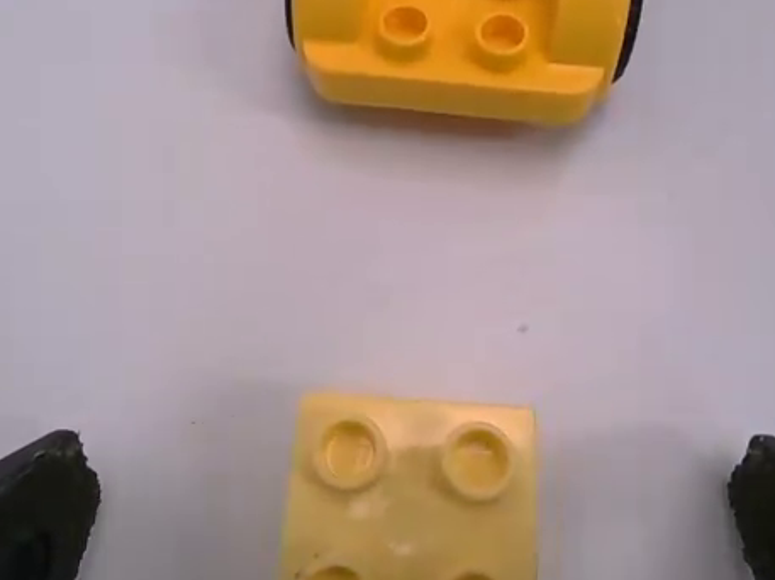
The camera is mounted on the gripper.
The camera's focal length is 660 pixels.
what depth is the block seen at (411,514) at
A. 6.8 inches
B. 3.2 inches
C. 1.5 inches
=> B
